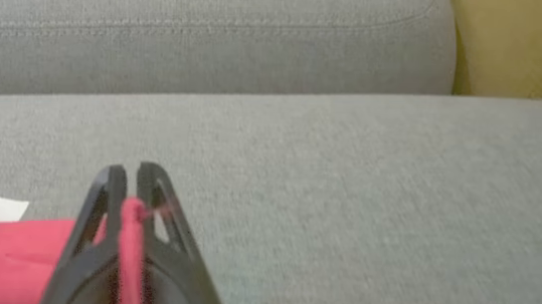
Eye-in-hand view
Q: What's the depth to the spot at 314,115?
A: The z-distance from the camera to the spot at 314,115 is 28.9 cm.
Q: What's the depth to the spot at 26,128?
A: The z-distance from the camera to the spot at 26,128 is 24.4 cm.
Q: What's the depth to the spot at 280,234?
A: The z-distance from the camera to the spot at 280,234 is 21.6 cm.
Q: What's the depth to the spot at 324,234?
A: The z-distance from the camera to the spot at 324,234 is 22.1 cm.
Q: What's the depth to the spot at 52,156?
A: The z-distance from the camera to the spot at 52,156 is 22.8 cm.
